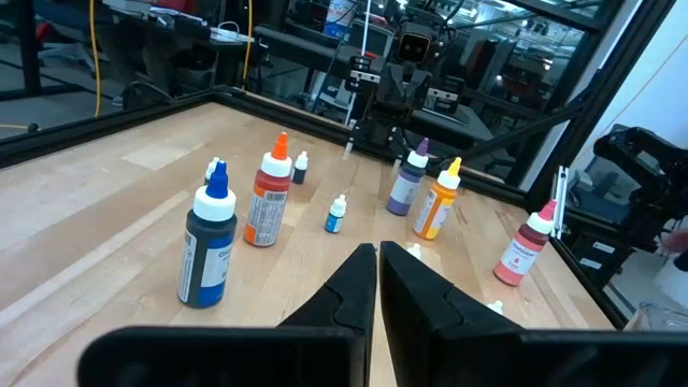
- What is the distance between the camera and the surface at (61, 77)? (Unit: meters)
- 2.863m.
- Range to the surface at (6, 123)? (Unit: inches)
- 85.6in.
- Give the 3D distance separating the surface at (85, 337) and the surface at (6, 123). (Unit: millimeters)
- 2832mm.
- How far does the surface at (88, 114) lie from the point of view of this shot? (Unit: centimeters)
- 261.7cm.
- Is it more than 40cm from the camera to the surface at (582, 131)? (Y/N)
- Y.
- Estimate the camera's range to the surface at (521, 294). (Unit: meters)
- 0.436m.
